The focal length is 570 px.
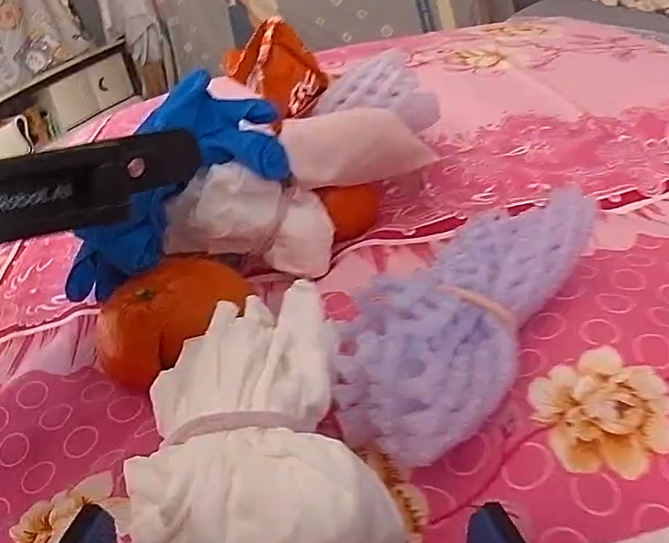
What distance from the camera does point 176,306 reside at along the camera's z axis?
0.197 meters

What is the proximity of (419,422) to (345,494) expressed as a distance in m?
0.029

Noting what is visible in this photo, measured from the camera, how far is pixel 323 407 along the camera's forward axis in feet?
0.449

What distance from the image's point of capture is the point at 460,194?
0.300 m

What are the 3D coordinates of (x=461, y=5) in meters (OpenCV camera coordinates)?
(0.453, -0.953, 1.804)

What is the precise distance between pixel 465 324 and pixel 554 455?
0.045 m

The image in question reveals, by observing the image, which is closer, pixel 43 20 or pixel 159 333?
pixel 159 333

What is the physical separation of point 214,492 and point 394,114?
0.219m

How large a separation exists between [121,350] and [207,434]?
0.280ft

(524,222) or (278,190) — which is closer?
(524,222)

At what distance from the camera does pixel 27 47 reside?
2.470m

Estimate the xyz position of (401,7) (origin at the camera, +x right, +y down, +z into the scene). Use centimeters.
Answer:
(25.9, -98.9, 192.8)

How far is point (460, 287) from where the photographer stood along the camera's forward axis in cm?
17.4

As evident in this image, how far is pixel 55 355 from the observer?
0.760 ft

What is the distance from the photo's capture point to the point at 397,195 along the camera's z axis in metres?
0.312

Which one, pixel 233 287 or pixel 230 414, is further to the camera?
pixel 233 287

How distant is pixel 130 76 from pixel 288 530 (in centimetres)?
323.3

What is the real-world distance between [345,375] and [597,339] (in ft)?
0.316

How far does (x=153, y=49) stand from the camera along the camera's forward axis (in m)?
2.754

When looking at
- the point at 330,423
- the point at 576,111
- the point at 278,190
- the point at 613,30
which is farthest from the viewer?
the point at 613,30

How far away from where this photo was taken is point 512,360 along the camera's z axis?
15.8 cm

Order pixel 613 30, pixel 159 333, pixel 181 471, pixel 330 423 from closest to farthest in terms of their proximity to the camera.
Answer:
pixel 181 471
pixel 330 423
pixel 159 333
pixel 613 30

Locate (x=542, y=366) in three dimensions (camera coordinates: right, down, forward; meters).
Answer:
(0.068, 0.029, 0.174)
